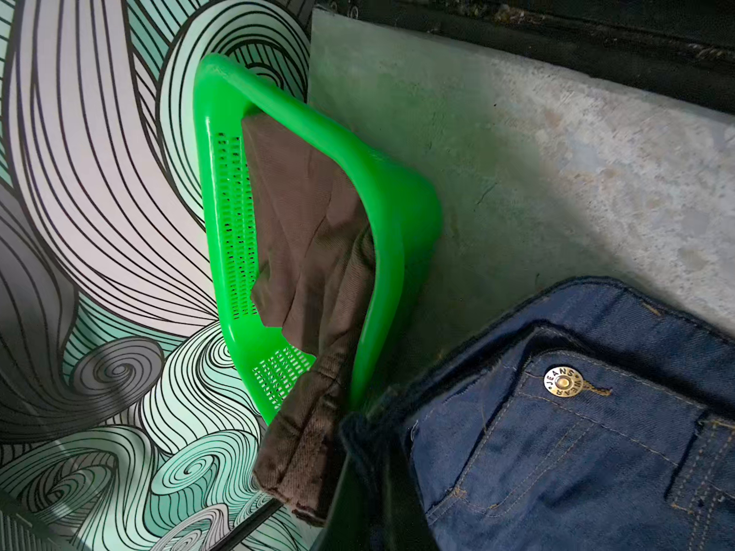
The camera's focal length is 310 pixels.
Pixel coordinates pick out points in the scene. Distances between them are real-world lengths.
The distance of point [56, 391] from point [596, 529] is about five hundred eleven millimetres.
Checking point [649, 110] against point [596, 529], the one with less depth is point [649, 110].
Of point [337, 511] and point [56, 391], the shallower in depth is point [337, 511].
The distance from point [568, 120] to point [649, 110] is thirty-three millimetres.
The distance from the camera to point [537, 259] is one hundred ninety-one millimetres.
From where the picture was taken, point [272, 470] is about one hundred eighty-one millimetres away.
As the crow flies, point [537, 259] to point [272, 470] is one hundred ninety-eight millimetres.
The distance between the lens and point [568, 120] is one hundred fifty-nine millimetres.
